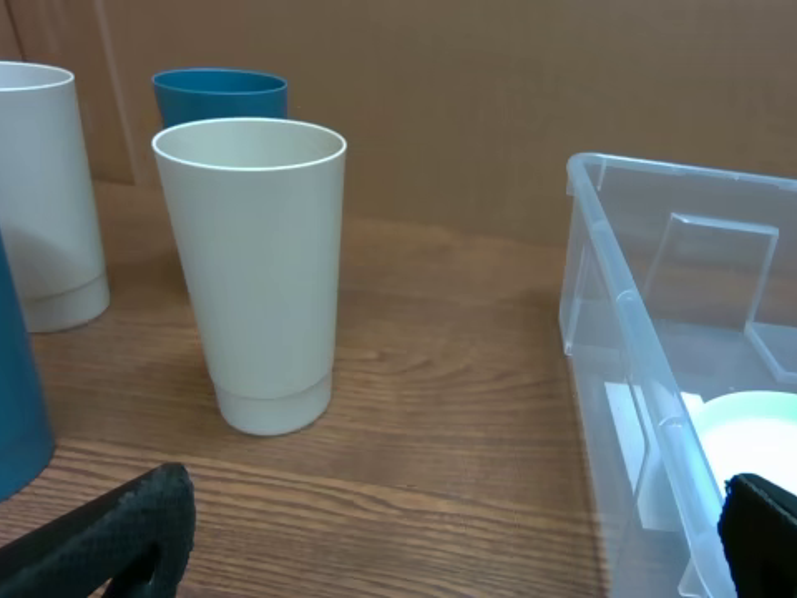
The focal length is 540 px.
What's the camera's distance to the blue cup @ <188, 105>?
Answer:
347mm
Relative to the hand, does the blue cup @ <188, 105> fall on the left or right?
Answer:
left
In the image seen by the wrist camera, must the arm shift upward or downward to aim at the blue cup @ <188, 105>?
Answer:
up
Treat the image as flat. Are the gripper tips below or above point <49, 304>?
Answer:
below
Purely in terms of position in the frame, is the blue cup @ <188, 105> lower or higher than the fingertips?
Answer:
higher
